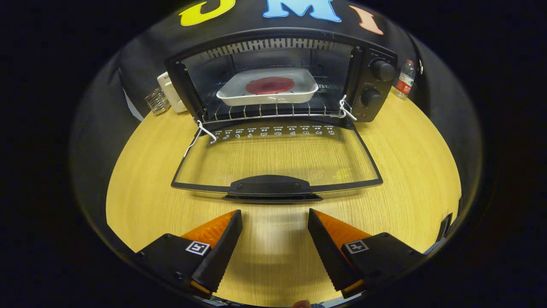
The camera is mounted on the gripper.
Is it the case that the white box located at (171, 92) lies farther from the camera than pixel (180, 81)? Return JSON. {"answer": true}
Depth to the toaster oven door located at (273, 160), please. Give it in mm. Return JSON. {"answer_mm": 197}
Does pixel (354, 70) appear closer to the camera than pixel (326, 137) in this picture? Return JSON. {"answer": true}
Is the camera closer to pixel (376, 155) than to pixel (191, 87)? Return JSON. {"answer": false}
